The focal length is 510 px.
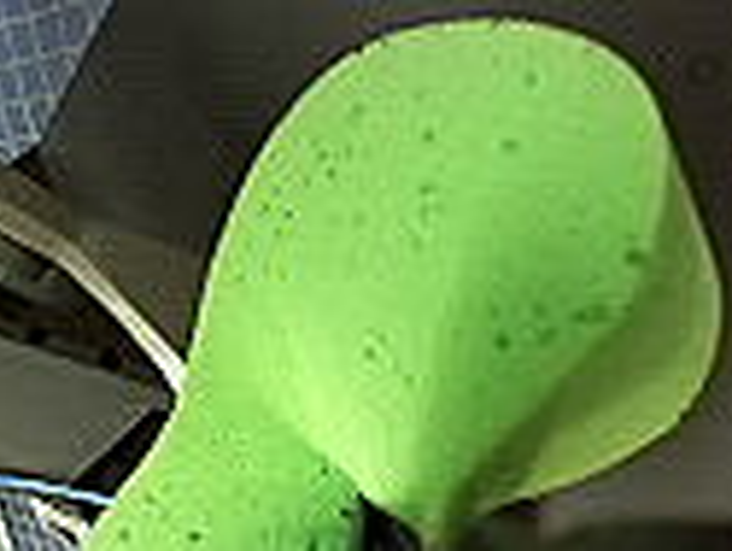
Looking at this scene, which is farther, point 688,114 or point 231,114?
point 231,114

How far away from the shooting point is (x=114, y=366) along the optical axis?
0.699 feet

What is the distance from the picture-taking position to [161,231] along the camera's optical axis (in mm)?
372

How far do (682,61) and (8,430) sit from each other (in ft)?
1.091

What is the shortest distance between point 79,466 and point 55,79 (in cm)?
65.1

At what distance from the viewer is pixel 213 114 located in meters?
0.315

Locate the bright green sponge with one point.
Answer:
(465, 278)

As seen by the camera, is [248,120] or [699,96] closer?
[699,96]

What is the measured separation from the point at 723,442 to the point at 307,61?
257 millimetres

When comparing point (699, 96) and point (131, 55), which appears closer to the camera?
point (699, 96)

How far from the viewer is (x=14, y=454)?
0.243 metres

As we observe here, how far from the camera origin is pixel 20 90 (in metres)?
0.715

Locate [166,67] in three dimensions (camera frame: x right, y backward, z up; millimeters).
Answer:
(-139, -344, 145)

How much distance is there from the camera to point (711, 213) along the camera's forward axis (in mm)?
212

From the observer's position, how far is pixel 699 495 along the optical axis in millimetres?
227

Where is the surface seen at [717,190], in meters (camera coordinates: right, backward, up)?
(0.133, -0.209, 0.032)

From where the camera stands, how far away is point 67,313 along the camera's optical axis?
0.693ft

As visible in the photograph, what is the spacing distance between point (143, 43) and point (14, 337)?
9.82 inches
